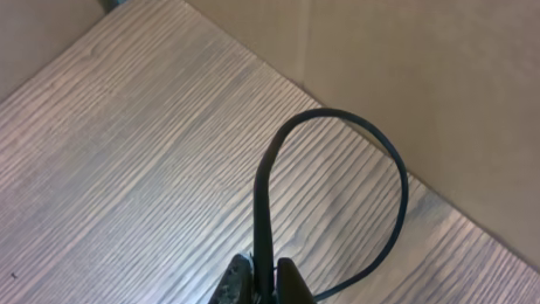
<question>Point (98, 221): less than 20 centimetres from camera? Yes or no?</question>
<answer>No</answer>
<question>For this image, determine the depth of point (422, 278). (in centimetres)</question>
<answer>32.2 centimetres</answer>
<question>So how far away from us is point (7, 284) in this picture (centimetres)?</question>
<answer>33.4 centimetres</answer>
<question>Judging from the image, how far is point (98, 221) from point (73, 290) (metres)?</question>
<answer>0.060 metres</answer>
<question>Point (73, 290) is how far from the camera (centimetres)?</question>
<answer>33.1 centimetres</answer>
